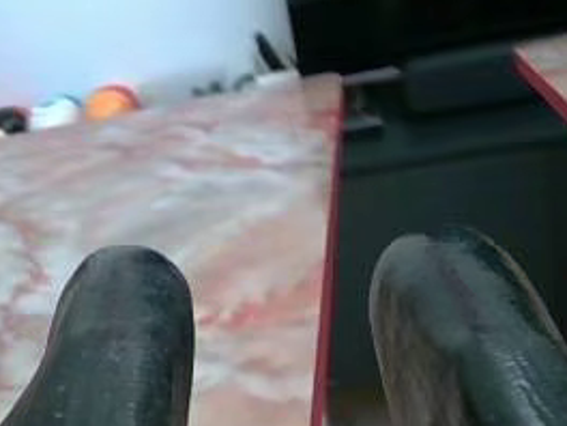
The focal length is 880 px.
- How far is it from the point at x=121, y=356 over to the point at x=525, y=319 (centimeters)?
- Estimated: 3.7 centimeters.
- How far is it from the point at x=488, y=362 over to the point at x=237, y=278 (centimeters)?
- Estimated: 40.9 centimeters.
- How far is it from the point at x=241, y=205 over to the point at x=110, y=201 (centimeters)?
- Estimated: 12.4 centimeters.
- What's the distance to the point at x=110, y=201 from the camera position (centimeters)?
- It's 66.9 centimeters away.
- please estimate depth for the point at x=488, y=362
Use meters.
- I'd estimate 0.074 meters.
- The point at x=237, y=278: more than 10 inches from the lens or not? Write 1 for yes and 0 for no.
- 1
